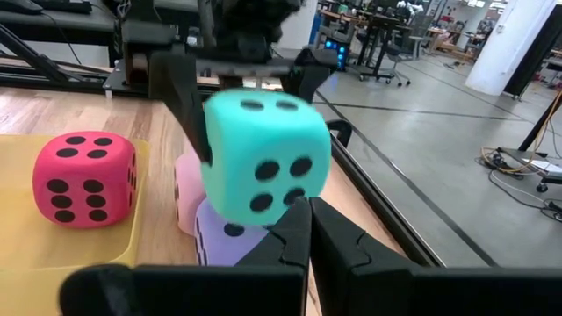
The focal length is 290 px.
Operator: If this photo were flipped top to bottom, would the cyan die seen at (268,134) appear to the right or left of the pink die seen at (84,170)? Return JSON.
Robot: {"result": "right"}
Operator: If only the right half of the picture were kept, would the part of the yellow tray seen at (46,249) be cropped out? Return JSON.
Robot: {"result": "yes"}
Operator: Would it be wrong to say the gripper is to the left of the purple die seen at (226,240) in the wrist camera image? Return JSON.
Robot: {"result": "yes"}
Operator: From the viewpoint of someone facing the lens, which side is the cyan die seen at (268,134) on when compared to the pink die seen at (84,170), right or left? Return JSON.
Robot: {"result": "left"}
